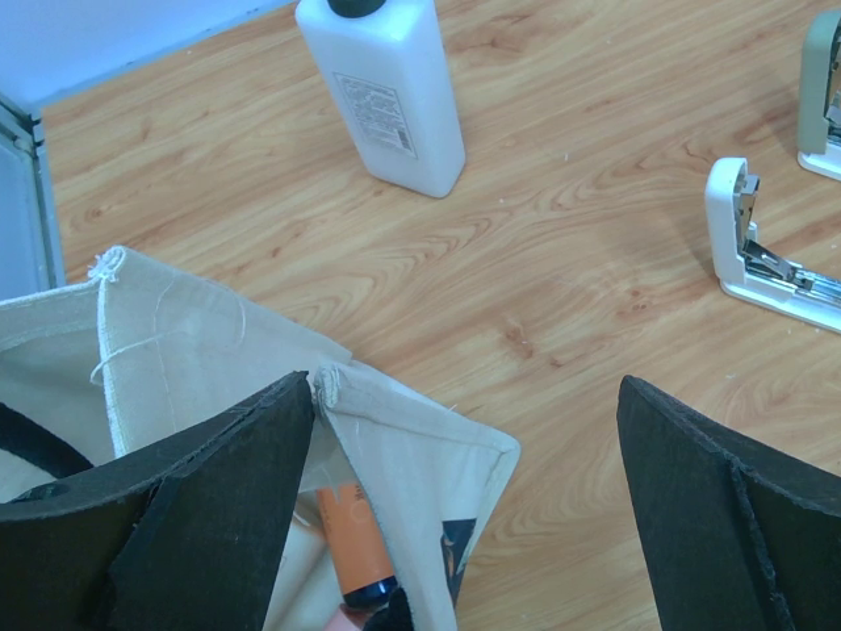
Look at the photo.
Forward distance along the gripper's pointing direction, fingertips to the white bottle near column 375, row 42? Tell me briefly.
Still 239 mm.
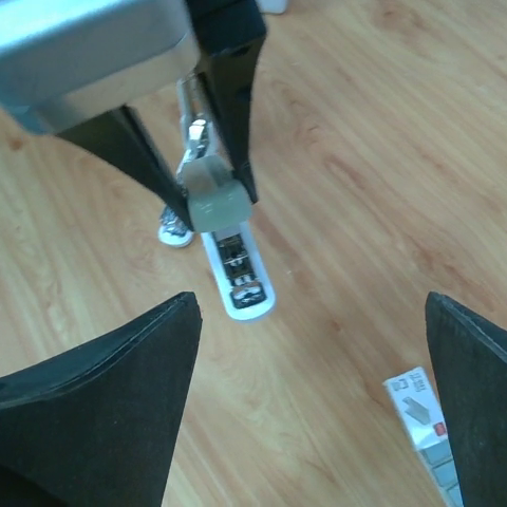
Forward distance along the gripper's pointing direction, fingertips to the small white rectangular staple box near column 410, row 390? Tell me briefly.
Still 55 mm.
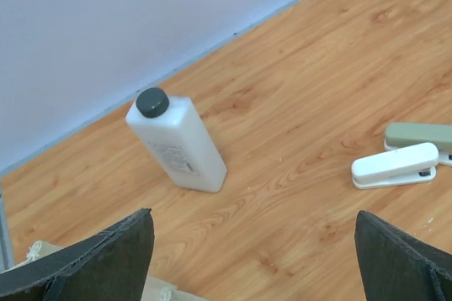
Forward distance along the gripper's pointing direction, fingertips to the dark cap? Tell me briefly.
Still 240 mm.
